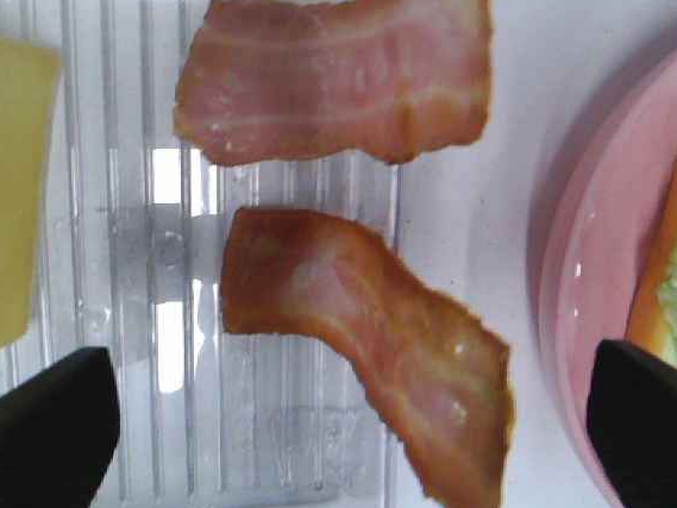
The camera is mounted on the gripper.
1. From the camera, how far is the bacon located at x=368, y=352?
~16.6 centimeters.
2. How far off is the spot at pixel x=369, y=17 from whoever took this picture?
~15.9 centimeters.
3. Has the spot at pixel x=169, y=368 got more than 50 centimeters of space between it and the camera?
No.
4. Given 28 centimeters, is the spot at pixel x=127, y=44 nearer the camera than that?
Yes.
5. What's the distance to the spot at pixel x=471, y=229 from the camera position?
~20.7 centimeters.
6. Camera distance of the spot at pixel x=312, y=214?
~18.8 centimeters.
